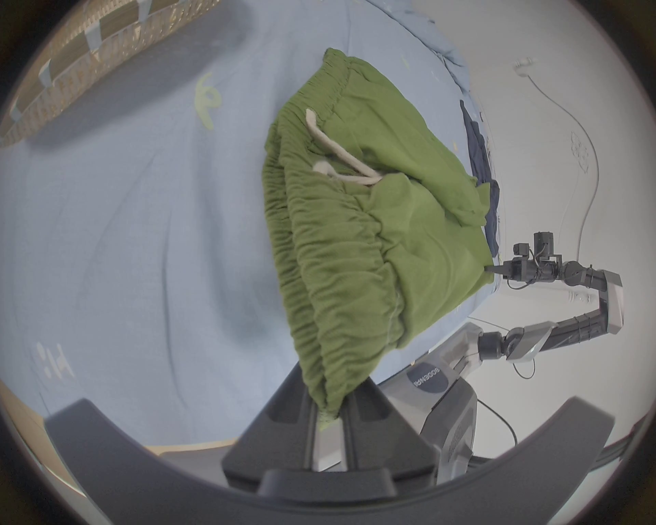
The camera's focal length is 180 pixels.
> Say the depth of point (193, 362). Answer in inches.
Close to 3.6 inches.
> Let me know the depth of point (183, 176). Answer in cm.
Point (183, 176) sits about 8.4 centimeters away.
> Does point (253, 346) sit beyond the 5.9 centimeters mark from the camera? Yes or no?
Yes
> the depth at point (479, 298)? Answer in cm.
Looks like 49.6 centimeters.
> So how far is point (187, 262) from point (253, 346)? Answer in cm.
They're about 7.3 centimeters apart.
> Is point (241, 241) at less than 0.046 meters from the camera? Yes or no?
No
